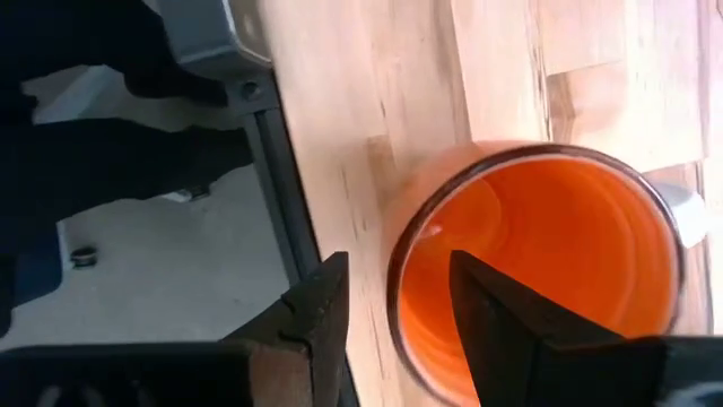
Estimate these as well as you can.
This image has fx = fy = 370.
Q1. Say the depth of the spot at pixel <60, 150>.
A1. 438 millimeters

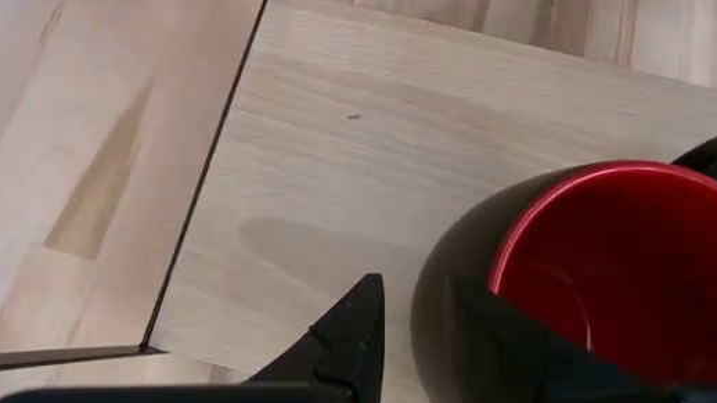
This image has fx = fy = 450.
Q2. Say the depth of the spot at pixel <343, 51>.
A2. 243 millimeters

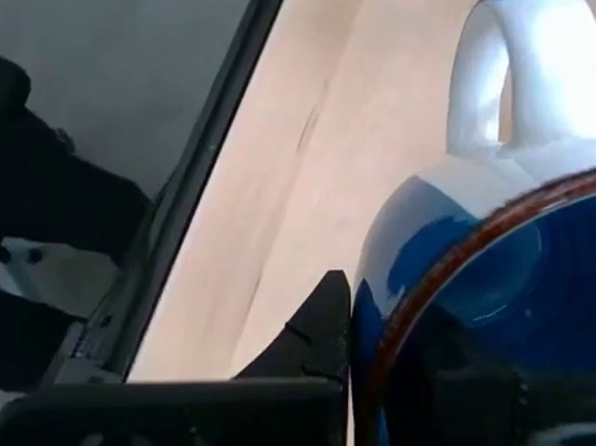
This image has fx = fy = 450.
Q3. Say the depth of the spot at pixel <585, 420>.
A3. 35 millimeters

